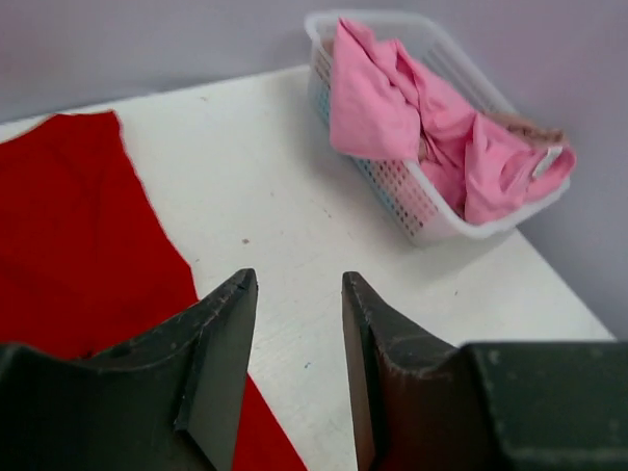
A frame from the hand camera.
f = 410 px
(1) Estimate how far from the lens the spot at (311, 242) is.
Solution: 457 millimeters.
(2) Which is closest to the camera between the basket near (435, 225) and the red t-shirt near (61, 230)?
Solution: The red t-shirt.
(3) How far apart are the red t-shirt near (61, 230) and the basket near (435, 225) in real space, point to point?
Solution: 368 millimeters.
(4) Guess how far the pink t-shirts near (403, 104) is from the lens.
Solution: 480 millimeters.
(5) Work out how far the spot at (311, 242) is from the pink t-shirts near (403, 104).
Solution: 197 millimeters.
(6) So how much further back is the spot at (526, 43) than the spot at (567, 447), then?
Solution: 529 millimeters.
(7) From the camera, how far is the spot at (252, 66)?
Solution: 565 millimeters.
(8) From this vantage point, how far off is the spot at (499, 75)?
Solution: 600 millimeters.
